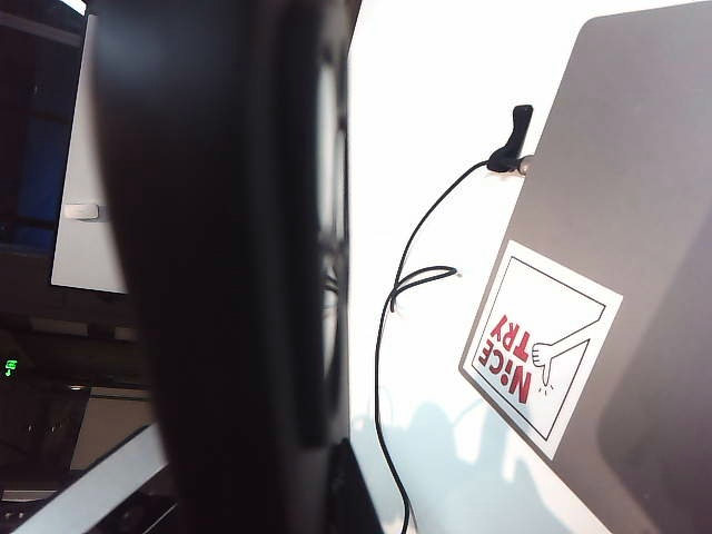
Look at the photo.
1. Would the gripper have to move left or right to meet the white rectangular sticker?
right
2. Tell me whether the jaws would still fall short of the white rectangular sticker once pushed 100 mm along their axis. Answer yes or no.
Yes.
